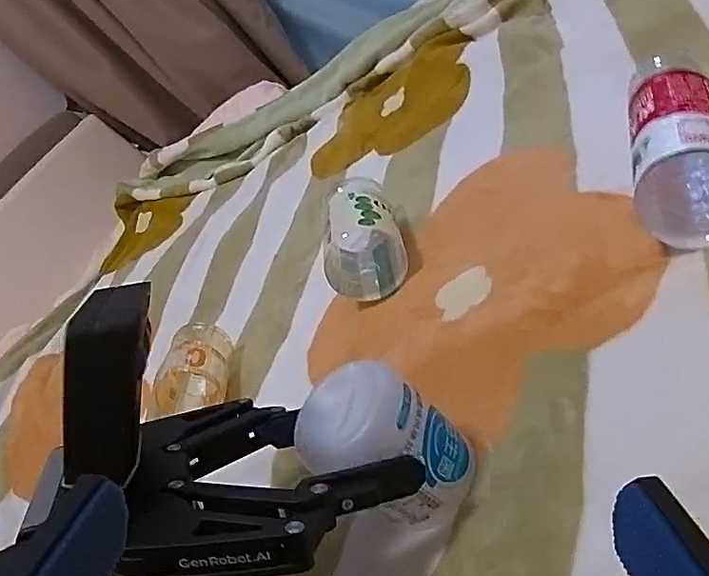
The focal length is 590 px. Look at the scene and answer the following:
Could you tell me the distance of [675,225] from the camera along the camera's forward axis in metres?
0.262

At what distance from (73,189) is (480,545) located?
4.010 ft

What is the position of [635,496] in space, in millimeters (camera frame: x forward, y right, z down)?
(97, 53, 39)

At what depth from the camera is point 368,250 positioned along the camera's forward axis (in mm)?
430

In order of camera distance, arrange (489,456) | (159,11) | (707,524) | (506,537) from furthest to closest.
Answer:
(159,11)
(489,456)
(506,537)
(707,524)

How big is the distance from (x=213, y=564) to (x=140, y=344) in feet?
0.278

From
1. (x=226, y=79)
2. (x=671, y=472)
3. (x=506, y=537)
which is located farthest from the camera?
(x=226, y=79)

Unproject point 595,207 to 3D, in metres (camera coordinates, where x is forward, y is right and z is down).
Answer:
(0.341, 0.149, -0.051)

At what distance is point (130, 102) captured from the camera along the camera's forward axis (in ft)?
4.167

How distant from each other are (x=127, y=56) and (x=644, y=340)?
4.384 ft

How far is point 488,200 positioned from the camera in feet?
1.452

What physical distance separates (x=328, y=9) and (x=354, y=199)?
93.1 cm

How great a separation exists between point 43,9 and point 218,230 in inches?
35.05

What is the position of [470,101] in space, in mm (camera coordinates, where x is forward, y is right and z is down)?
(586, 121, -197)

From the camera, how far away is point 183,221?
935 mm

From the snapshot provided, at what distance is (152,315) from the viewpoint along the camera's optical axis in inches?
28.84

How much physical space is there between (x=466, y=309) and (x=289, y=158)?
542mm

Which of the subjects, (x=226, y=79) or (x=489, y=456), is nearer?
(x=489, y=456)

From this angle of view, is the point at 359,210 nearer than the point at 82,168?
Yes

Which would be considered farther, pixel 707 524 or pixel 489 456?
pixel 489 456

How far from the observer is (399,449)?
0.810 ft

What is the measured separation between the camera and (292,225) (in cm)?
66.7

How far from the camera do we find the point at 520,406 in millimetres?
280
